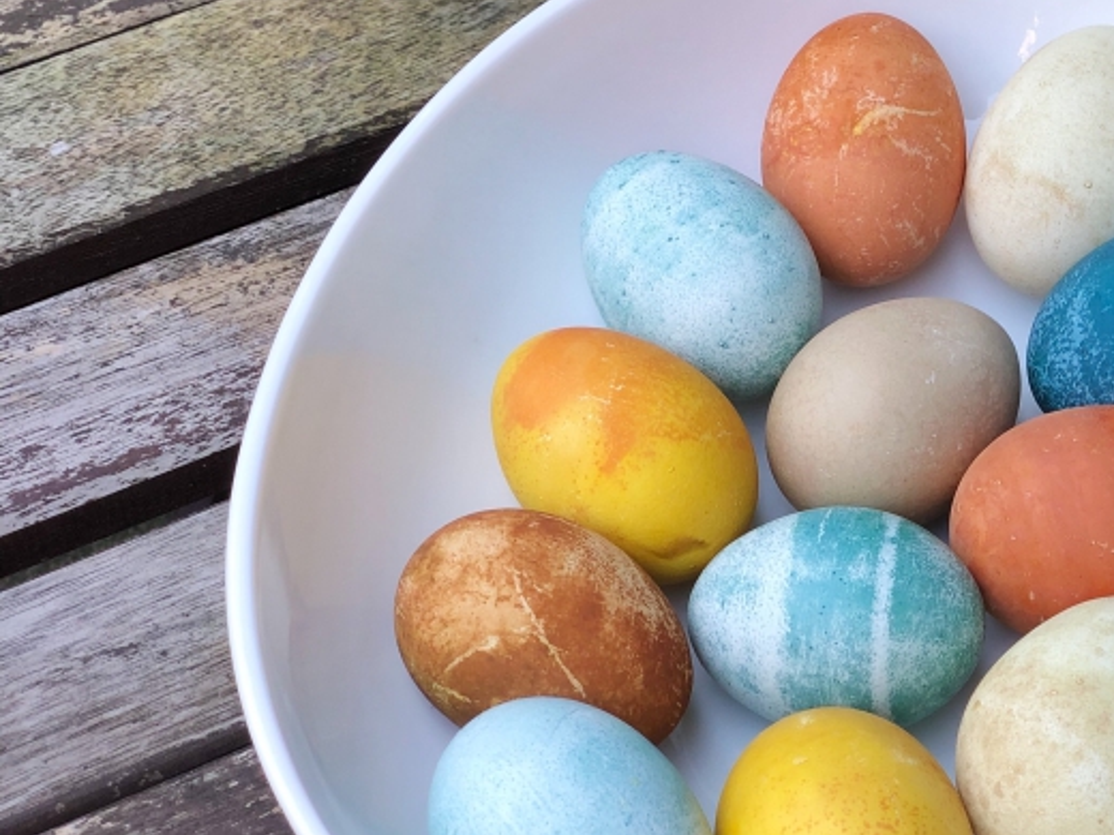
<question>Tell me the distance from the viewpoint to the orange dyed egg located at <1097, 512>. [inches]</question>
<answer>roughly 24.5 inches</answer>
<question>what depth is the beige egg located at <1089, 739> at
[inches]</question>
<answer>roughly 23.2 inches</answer>
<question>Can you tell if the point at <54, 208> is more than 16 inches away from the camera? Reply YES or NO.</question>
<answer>YES</answer>
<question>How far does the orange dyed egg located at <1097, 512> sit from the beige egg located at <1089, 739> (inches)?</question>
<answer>roughly 1.9 inches</answer>
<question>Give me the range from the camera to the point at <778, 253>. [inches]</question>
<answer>roughly 26.7 inches</answer>
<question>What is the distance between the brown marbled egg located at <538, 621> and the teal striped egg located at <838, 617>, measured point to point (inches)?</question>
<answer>roughly 2.2 inches</answer>
